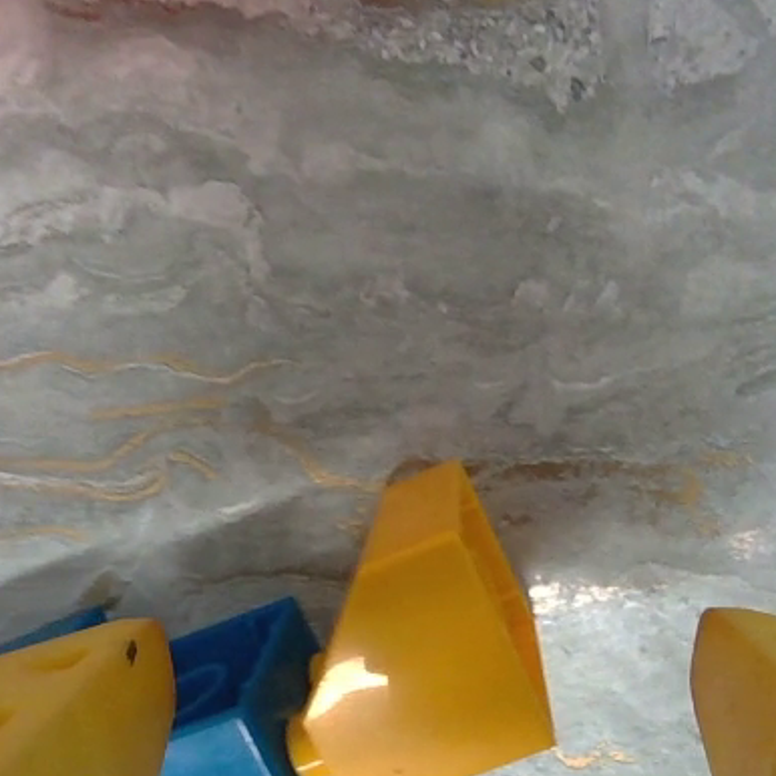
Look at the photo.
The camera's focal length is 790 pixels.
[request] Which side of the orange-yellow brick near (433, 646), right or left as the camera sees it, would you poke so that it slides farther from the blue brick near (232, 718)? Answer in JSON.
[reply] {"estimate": "left"}
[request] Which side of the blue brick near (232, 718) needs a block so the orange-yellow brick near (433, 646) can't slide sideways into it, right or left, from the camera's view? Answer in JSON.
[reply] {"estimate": "right"}
